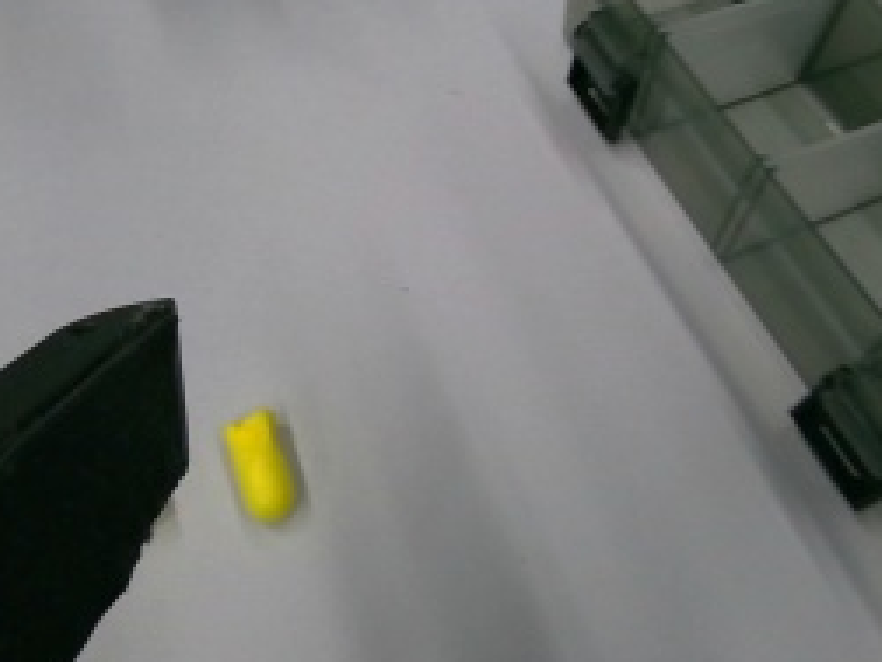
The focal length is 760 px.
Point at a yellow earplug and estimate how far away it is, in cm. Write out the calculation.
Position in the image: (253, 450)
Opposite edges: (245, 419), (278, 518)
Size in the image = √((278 - 245)² + (518 - 419)²) = 104 px
Physical size ≈ 2.4 cm
Distance = focal length · physical size / size in the image = 760 · 2.4 / 104 = 17.5 cm
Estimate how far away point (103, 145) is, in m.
0.230
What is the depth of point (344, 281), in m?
0.206
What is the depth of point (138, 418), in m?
0.078
